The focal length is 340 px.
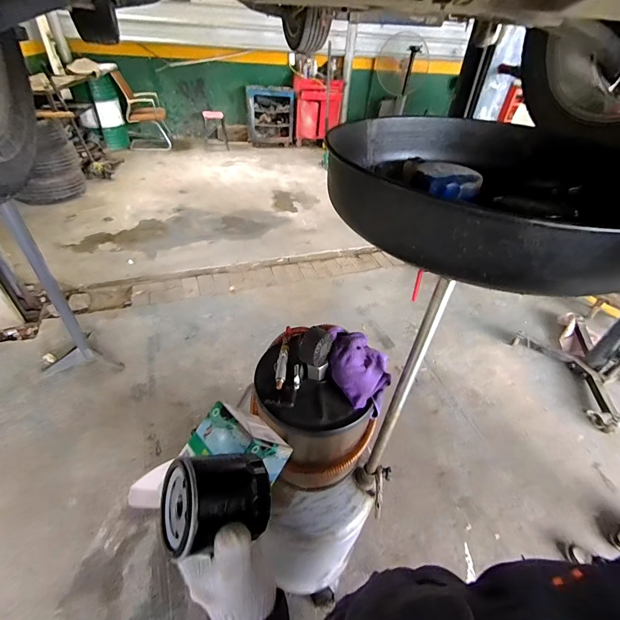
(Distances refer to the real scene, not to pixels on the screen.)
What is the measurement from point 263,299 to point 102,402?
4.051 ft

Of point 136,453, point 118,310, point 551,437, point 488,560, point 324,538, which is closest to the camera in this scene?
point 324,538

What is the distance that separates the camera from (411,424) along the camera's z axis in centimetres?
179.2

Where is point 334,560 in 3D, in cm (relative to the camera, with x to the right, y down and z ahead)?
(7.3, 74.5, 100.3)

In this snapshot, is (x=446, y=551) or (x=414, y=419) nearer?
(x=446, y=551)

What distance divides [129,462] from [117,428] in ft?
0.635

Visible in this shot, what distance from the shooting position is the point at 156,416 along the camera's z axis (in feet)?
6.087

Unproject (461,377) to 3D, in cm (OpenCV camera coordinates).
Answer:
(96.3, 42.8, 214.2)

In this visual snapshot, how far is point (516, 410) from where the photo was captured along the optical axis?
201.3 centimetres

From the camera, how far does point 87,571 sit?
1.329m

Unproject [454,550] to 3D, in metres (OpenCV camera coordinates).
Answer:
(0.609, 1.013, 1.424)

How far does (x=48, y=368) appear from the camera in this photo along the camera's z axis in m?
1.882

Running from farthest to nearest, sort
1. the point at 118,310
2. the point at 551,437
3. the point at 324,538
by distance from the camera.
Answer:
the point at 118,310 > the point at 551,437 > the point at 324,538

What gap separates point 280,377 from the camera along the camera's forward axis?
65.2 cm

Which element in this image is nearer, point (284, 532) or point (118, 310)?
point (284, 532)

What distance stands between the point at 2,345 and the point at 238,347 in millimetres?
1453

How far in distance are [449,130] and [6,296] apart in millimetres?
2625

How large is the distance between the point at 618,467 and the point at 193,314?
2.626m

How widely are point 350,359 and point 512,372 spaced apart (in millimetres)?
2008

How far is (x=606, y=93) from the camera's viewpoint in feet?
3.366

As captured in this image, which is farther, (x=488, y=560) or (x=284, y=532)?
(x=488, y=560)

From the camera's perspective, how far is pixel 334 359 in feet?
2.170

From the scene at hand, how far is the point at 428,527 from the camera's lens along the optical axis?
147.3 centimetres
